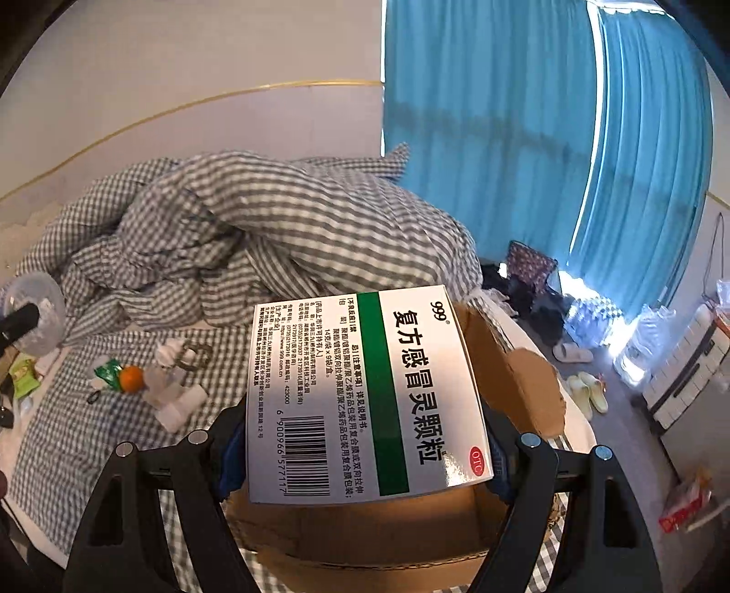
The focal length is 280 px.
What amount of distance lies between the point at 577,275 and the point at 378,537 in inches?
91.31

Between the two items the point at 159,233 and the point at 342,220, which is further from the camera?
the point at 159,233

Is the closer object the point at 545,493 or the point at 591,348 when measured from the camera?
the point at 545,493

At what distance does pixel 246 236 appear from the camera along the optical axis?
48.2 cm

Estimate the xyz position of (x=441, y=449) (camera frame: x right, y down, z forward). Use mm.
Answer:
(23, 42, 74)

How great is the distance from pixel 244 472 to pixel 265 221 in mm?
339

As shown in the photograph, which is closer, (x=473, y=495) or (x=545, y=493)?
(x=545, y=493)

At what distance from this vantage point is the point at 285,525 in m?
0.22

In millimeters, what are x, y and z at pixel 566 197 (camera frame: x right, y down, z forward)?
(1420, -769, 1509)

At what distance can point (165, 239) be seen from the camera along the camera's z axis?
1.443 ft

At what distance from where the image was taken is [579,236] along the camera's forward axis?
1.66 m

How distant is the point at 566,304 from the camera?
1.54 meters

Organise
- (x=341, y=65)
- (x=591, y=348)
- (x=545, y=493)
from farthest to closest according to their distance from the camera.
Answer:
(x=591, y=348) → (x=341, y=65) → (x=545, y=493)

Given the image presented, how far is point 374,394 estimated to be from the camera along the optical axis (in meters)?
0.09

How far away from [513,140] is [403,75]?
74.6 centimetres

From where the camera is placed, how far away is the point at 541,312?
1465 mm

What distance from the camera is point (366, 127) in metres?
1.12

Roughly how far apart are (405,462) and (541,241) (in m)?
2.17

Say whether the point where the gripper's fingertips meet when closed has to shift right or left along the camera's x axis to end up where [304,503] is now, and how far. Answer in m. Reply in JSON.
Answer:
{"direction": "left", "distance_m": 0.019}

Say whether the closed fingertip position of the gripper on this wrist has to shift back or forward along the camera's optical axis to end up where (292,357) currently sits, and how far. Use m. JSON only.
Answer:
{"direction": "back", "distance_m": 0.036}

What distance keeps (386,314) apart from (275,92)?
1346mm

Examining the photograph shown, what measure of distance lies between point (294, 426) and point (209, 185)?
1.461ft

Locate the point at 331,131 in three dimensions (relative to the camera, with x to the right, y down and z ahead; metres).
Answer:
(-0.154, -0.800, 1.107)

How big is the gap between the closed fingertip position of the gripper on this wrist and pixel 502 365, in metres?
0.20

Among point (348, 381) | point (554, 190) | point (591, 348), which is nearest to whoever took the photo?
point (348, 381)

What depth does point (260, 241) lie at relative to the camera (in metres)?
0.44

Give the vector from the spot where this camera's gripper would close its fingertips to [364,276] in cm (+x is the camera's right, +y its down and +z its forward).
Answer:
(-0.2, -7.3, 21.5)
